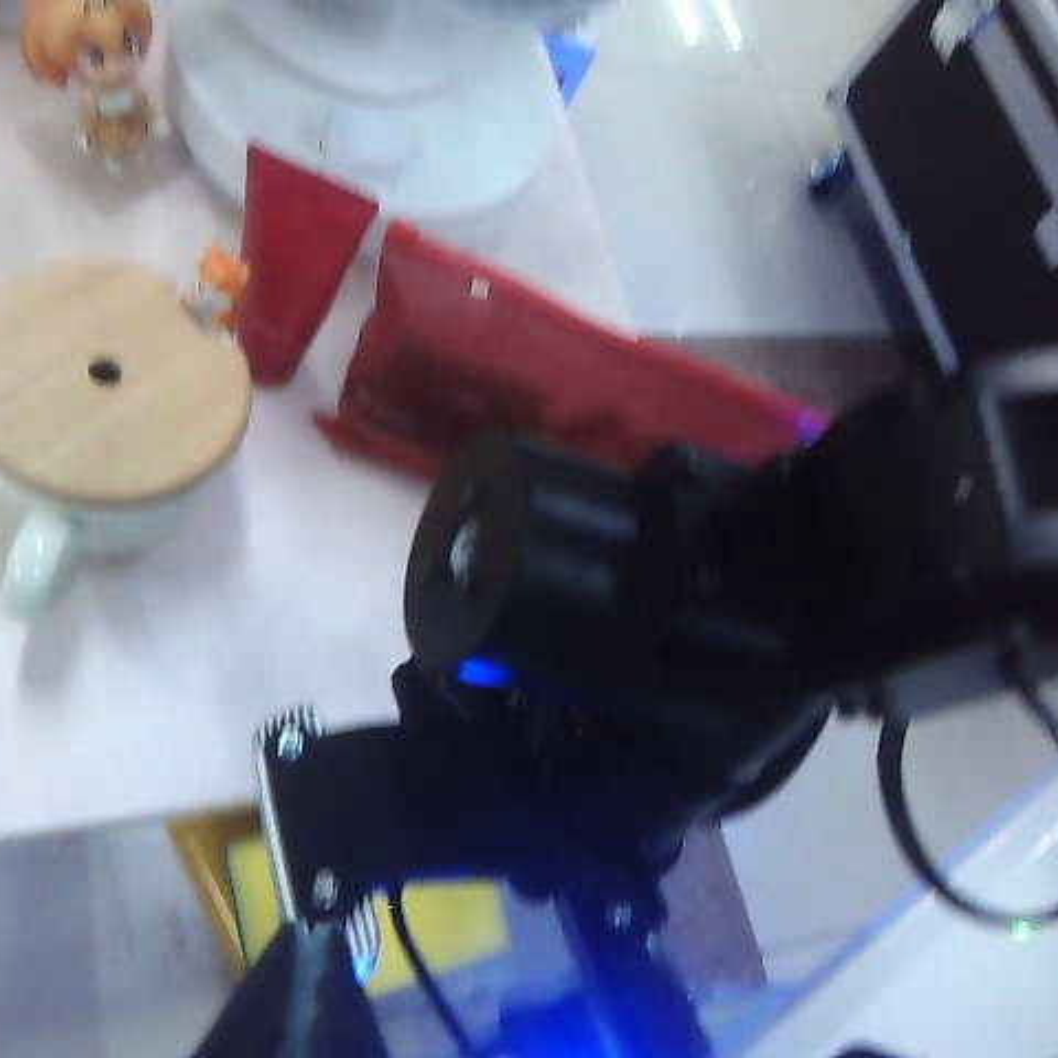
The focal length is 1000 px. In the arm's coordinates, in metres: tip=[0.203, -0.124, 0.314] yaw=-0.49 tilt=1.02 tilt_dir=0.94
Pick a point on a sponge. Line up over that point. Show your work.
Sponge: pixel (444, 929)
Where the gripper would land: (176, 1037)
Offset right in the picture ≈ 0.103 m
Offset up in the picture ≈ 0.043 m
Picture right, in the arm's axes = (cos(yaw), sin(yaw)) = (cos(-0.49), sin(-0.49)) = (0.882, -0.471)
Picture up, in the arm's axes = (-sin(yaw), cos(yaw)) = (0.471, 0.882)
Move = offset right * picture right + offset up * picture up = 0.103 * (0.882, -0.471) + 0.043 * (0.471, 0.882) = (0.111, -0.011) m
Goal = tip + move = (0.203, -0.124) + (0.111, -0.011) = (0.314, -0.135) m
Distance to move = sqrt(0.111^2 + (-0.011)^2) = 0.112 m
Lined up before moving (within 0.02 m)? 0.112 >= 0.02, so no
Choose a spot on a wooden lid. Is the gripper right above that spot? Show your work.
Wooden lid: pixel (104, 422)
Where the gripper would land: (176, 1037)
Offset right in the picture ≈ -0.054 m
Offset up in the picture ≈ 0.190 m
Picture right, in the arm's axes = (cos(yaw), sin(yaw)) = (cos(-0.49), sin(-0.49)) = (0.882, -0.471)
Picture up, in the arm's axes = (-sin(yaw), cos(yaw)) = (0.471, 0.882)
Move = offset right * picture right + offset up * picture up = -0.054 * (0.882, -0.471) + 0.190 * (0.471, 0.882) = (0.042, 0.193) m
Goal = tip + move = (0.203, -0.124) + (0.042, 0.193) = (0.245, 0.069) m
Distance to move = sqrt(0.042^2 + 0.193^2) = 0.198 m
Lined up (within 0.02 m)? 0.198 >= 0.02, so no
